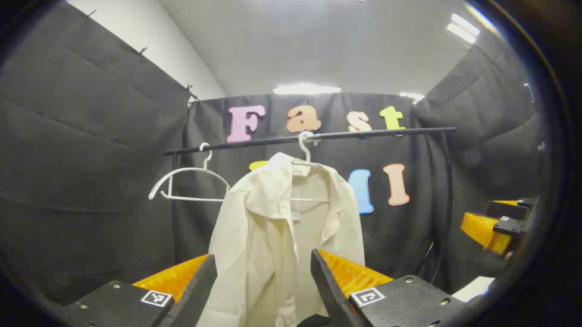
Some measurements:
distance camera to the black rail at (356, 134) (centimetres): 51.1
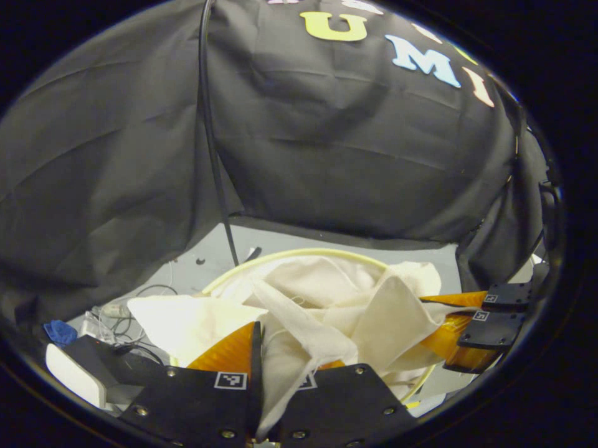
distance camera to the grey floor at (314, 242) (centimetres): 85.6
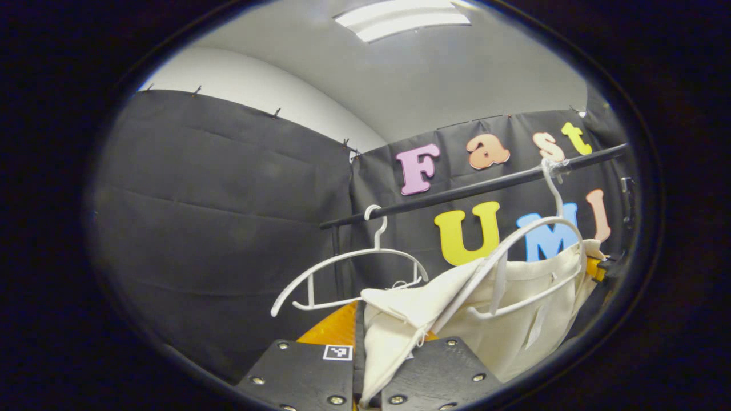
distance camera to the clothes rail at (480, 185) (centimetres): 21.3
